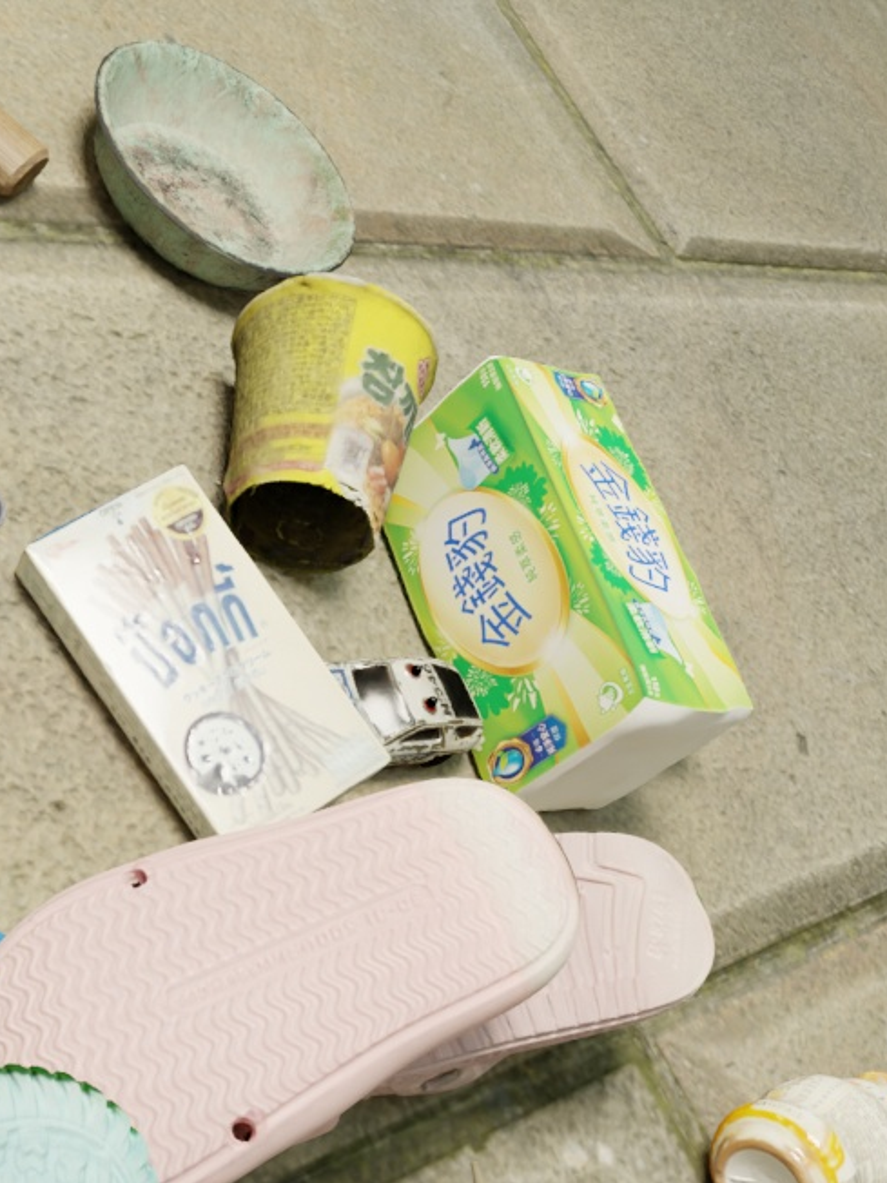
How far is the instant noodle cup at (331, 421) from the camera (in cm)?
75.5
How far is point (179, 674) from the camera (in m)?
0.649
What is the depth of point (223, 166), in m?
0.839
